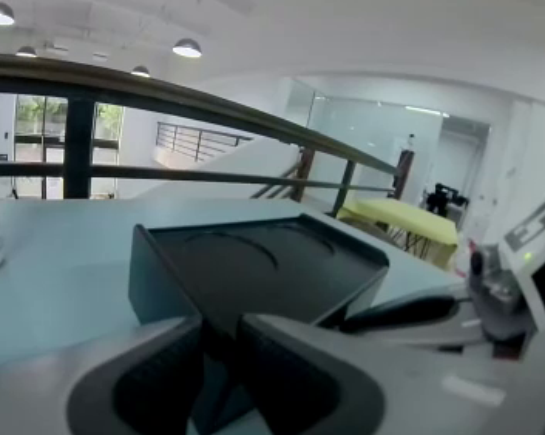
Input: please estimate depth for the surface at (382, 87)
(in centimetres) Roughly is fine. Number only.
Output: 390
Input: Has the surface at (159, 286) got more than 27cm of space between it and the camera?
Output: Nope
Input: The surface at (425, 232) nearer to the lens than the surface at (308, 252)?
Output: Nope
